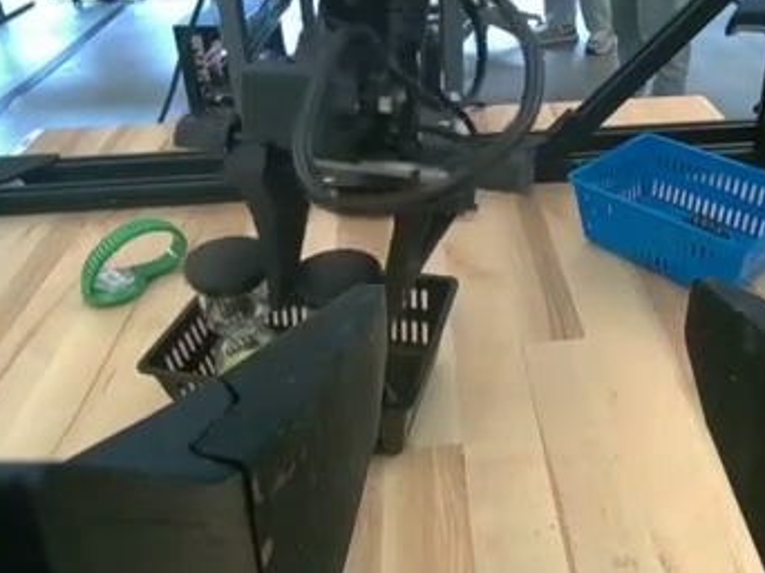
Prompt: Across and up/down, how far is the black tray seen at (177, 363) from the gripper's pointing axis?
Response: Move 18.1cm to the left and 17.9cm down.

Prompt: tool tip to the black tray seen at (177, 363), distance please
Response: It measures 35.8cm.

